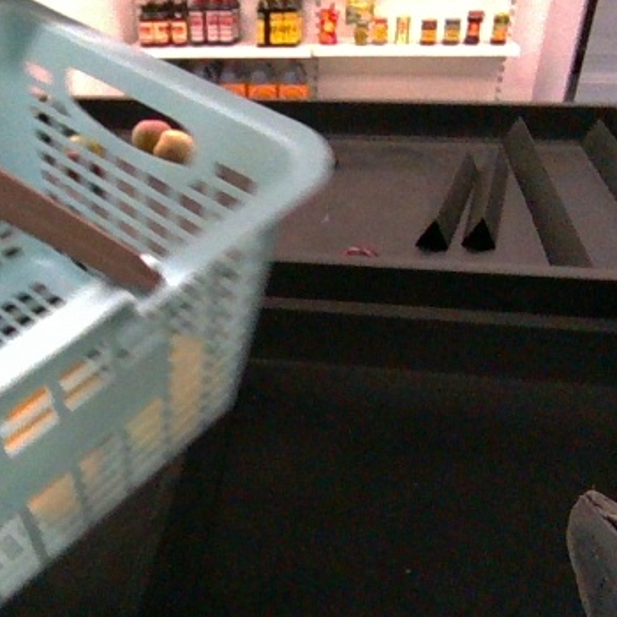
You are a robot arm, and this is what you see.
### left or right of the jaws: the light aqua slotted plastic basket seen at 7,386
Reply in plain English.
To line up with the light aqua slotted plastic basket seen at 7,386, the gripper must shift left.

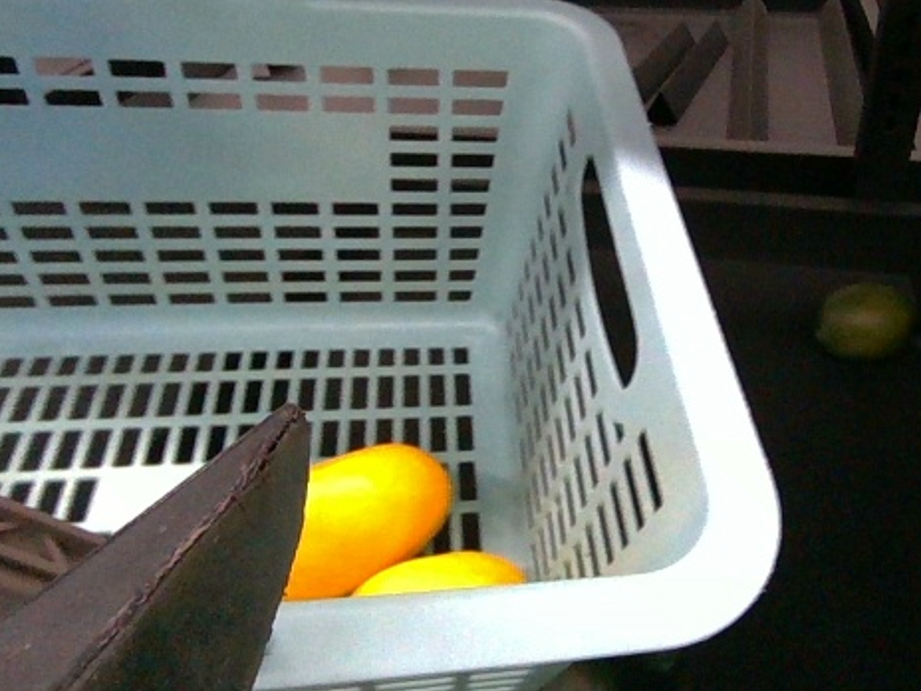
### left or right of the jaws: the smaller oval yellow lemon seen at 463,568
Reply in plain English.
To line up with the smaller oval yellow lemon seen at 463,568, the gripper must shift left.

